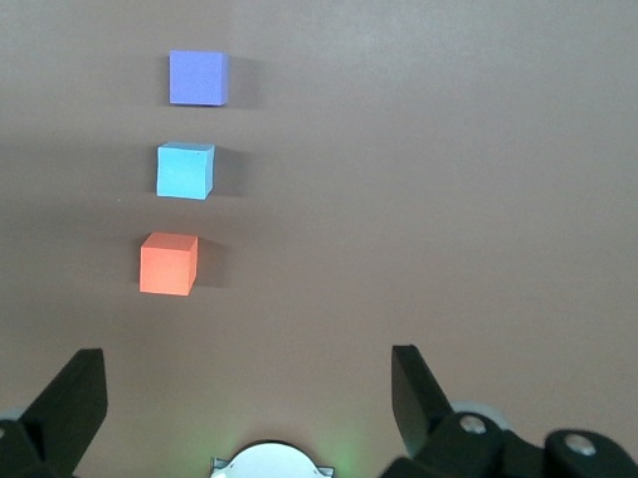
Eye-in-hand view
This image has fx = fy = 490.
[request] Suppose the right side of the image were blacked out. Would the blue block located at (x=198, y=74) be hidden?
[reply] No
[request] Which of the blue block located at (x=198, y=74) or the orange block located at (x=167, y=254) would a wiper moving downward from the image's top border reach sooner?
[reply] The blue block
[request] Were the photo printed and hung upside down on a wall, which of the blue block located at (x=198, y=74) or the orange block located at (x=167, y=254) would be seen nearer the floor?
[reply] The blue block
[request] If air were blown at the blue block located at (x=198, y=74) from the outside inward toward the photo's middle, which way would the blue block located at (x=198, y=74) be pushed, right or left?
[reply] Right
